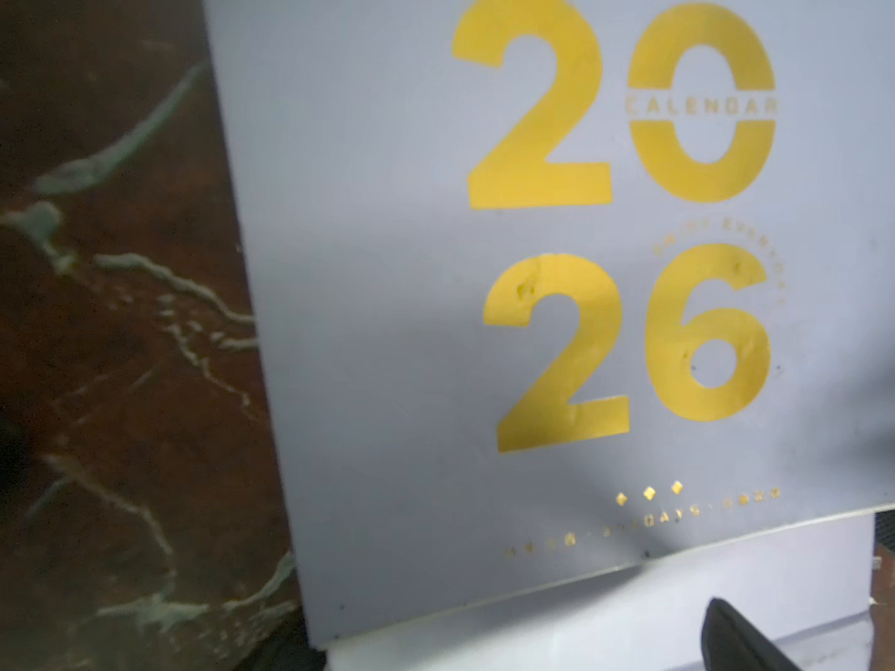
Query: What about the lilac calendar located at (x=563, y=328), within 0.1 m of the jaw tips?
Result: Yes.
